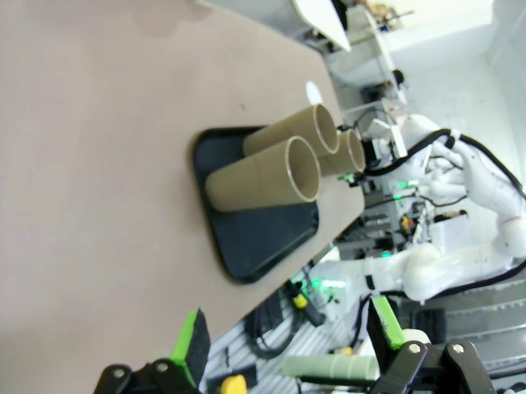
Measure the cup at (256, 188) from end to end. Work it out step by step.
Physical size ≈ 16.5 cm
Edges: (215, 207), (317, 162)
Apparent size = sqrt((317 - 215)^2 + (207 - 162)^2) = 111 px
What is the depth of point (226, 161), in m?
0.50
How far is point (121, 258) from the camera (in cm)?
32.2
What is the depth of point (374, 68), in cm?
377.9
